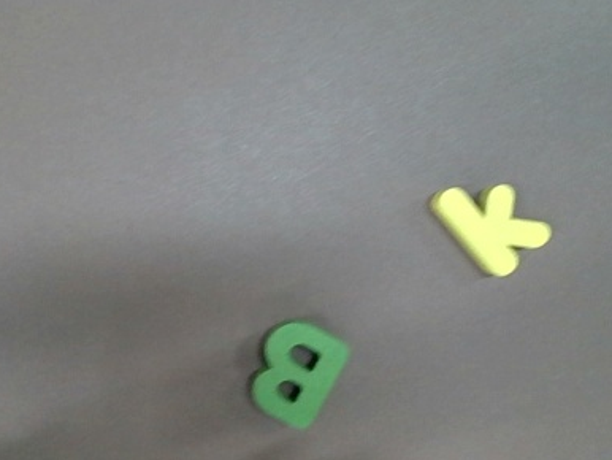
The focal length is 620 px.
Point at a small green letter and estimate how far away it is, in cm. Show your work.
Location: (292, 386)
Endpoints: (270, 415), (318, 329)
Apparent span = sqrt((318 - 270)^2 + (415 - 329)^2) = 98 px
Physical span: about 3.1 cm
Depth = focal length * physical span / apparent span = 620 * 3.1 / 98 = 19.6 cm
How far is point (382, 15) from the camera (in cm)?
19.0
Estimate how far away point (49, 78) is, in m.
0.189
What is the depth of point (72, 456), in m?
0.198
